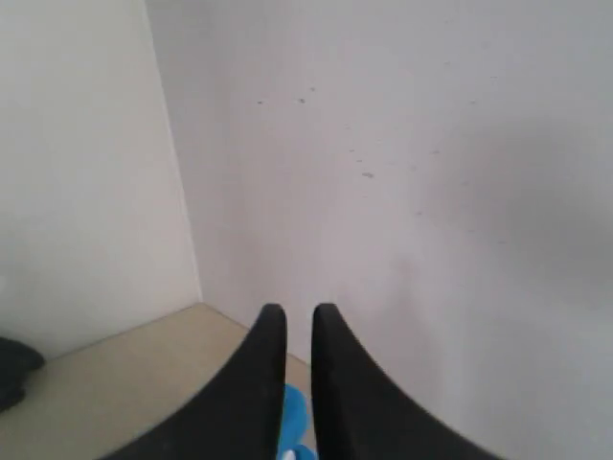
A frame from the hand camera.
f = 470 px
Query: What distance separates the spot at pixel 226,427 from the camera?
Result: 7 cm, roughly.
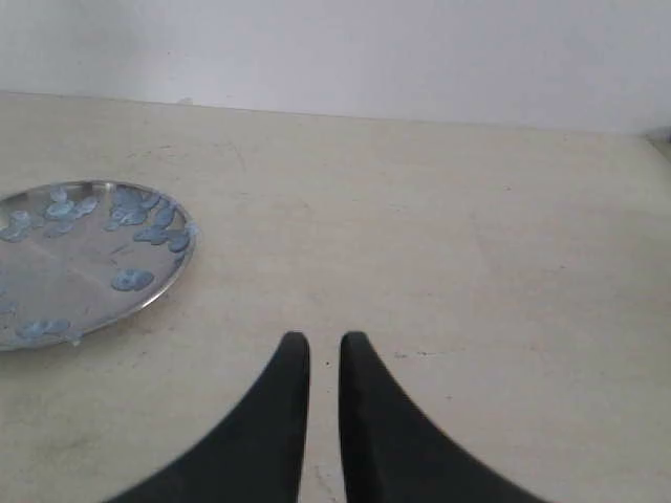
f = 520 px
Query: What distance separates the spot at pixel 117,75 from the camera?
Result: 68 cm, roughly.
